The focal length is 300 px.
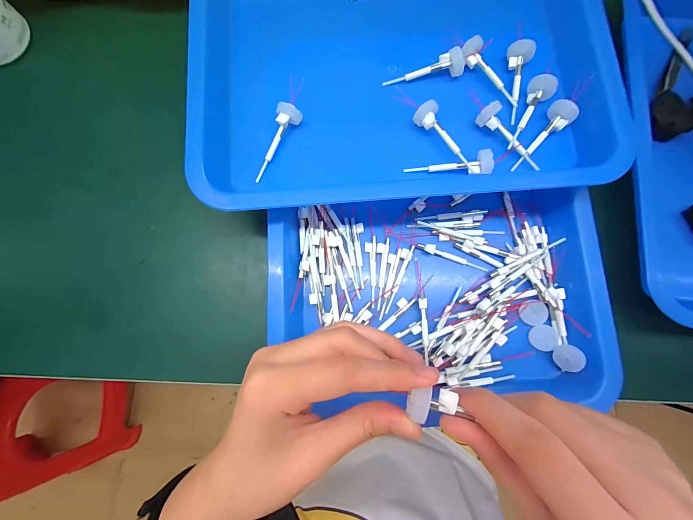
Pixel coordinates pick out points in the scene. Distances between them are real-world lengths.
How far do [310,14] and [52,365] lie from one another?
63.7cm

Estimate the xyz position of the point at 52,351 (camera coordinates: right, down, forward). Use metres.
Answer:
(-0.475, 0.147, 0.484)

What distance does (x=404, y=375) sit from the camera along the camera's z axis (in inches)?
5.48

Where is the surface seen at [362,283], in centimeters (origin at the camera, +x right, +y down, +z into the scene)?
(1.4, 2.1, 26.3)

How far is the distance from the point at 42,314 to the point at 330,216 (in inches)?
19.54

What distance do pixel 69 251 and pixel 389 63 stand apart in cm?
53.3

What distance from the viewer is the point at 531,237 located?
0.262m

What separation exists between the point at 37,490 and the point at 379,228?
4.877 ft

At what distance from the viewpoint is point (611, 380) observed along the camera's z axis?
0.218m

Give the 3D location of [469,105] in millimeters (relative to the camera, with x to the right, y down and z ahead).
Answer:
(105, -132, 256)

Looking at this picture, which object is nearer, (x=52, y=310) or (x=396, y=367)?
(x=396, y=367)

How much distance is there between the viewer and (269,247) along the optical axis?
24.1 cm

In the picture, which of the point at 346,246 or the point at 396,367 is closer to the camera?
the point at 396,367

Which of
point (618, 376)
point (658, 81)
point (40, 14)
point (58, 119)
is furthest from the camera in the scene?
point (58, 119)

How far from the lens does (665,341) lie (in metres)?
0.330

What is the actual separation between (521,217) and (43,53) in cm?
56.3

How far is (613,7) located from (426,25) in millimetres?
186

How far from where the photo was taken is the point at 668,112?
26.4 centimetres

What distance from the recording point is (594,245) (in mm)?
236

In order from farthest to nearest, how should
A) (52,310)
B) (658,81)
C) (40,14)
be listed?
1. (52,310)
2. (40,14)
3. (658,81)

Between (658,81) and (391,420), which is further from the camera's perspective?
(658,81)

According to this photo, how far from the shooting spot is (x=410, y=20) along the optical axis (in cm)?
27.2

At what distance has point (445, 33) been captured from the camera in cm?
26.7
